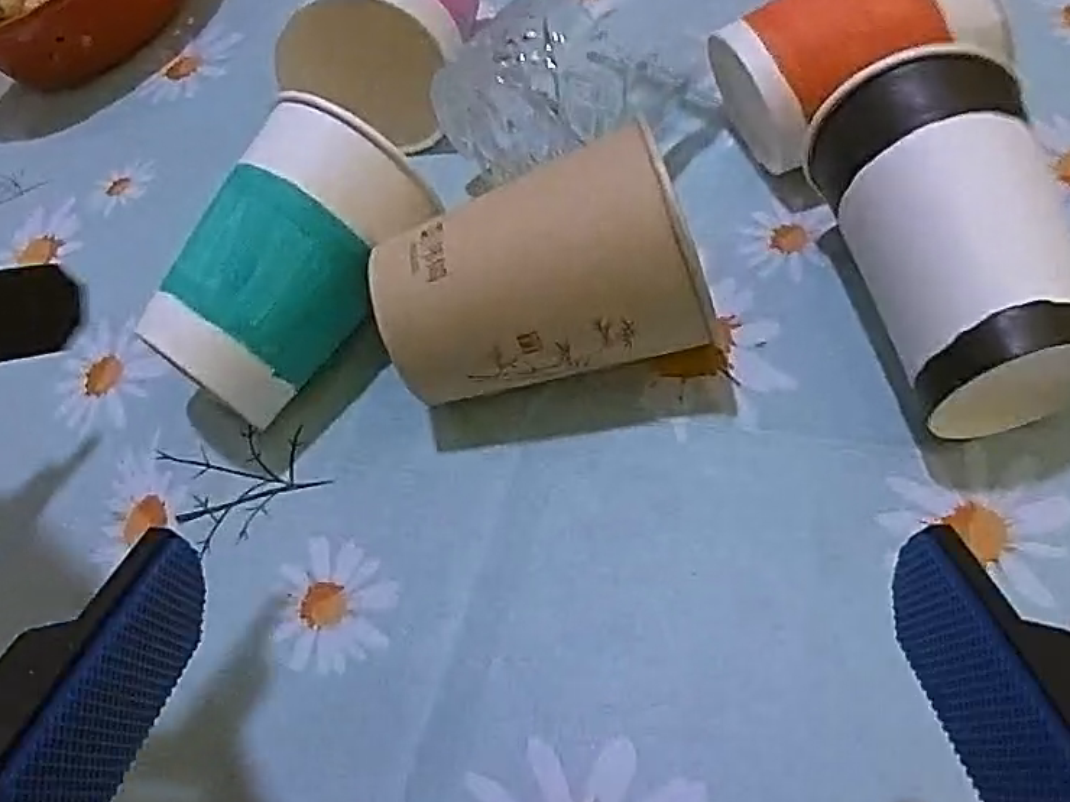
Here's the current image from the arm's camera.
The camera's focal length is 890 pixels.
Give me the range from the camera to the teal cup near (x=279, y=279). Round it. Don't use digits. ten inches
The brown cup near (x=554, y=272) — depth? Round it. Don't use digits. nine inches
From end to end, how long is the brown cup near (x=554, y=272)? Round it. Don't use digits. three inches
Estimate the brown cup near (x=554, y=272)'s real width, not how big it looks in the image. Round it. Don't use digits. two inches
